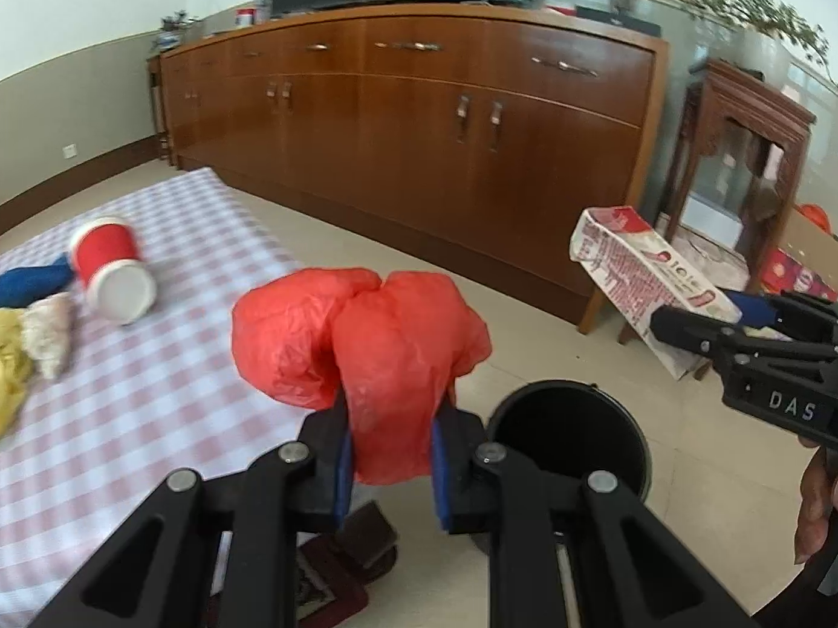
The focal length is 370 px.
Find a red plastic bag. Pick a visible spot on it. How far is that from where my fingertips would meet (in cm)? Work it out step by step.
Where the fingertips would meet: at (389, 384), depth ~ 13.1 cm
Red plastic bag: at (282, 323), depth ~ 12.0 cm
Forward = object depth - fingertip depth = 12.0 - 13.1 = -1.1 cm
Right of the fingertips ~ -3.6 cm
Down from the fingertips ~ -2.3 cm
Straight-line distance = sqrt(forward**2 + right**2 + down**2) = sqrt((-1.1)**2 + (-3.6)**2 + (-2.3)**2) = 4.4 cm
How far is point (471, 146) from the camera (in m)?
0.868
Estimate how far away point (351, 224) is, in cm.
127.2
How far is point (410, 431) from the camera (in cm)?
10.1
